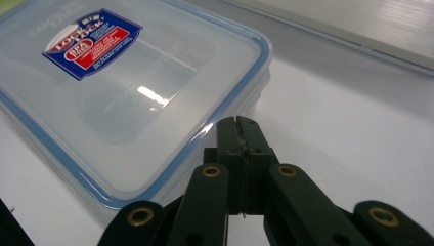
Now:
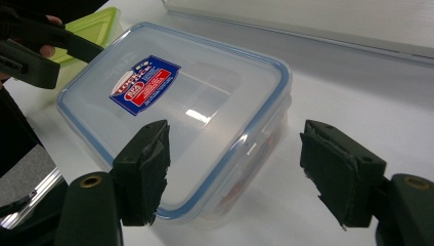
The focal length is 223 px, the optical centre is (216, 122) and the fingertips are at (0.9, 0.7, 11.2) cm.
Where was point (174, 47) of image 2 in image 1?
[134, 4]
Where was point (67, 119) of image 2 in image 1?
out of view
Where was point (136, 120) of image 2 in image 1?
[81, 86]
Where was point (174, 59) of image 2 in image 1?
[134, 18]
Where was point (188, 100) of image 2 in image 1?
[146, 72]
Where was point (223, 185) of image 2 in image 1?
[184, 177]
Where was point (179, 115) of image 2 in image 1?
[133, 89]
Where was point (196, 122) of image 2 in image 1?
[152, 102]
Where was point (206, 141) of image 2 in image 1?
[163, 127]
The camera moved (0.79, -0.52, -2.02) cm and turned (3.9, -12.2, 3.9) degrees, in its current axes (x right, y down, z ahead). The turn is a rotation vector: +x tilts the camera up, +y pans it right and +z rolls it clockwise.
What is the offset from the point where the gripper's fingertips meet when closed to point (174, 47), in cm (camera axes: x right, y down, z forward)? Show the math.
Same point in image 1: (134, 4)
Lens distortion: small
With the camera's turn undone = (134, 4) rotated by (-3.9, 12.2, -3.9) degrees = (180, 32)
Parallax in y = 32 - 47 = -15 px
Pixels from centre = 32 - 122 = -90 px
Depth = (focal length × move down - pixels from centre × move ahead) / parallax = (223 × (-0.52) - (-90) × (-2.02)) / (-15) = (-115.96 - 181.8) / (-15) = -297.76 / (-15) = 19.9 cm
Right of the camera = (x - centre x) × depth / focal length = (174 - 216) × 19.9 / 223 = -3.7 cm
Down from the camera = (y - centre y) × depth / focal length = (47 - 122) × 19.9 / 223 = -6.7 cm
Offset = (right, down, depth) - fingertips = (-3.7, -6.7, 19.9) - (0.9, 0.7, 11.2) = (-4.6, -7.4, 8.7) cm
Is that point where the fingertips would close? no
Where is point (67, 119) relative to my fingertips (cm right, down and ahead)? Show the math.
Same point in image 1: out of view, so can't triangulate
Depth ≈ 18.8 cm
Right of the camera = (x - centre x) × depth / focal length = (67 - 216) × 18.8 / 223 = -12.6 cm
Down from the camera = (y - centre y) × depth / focal length = (119 - 122) × 18.8 / 223 = -0.3 cm
Offset = (right, down, depth) - fingertips = (-12.6, -0.3, 18.8) - (0.9, 0.7, 11.2) = (-13.5, -1.0, 7.6) cm
Is that point where the fingertips would close? no
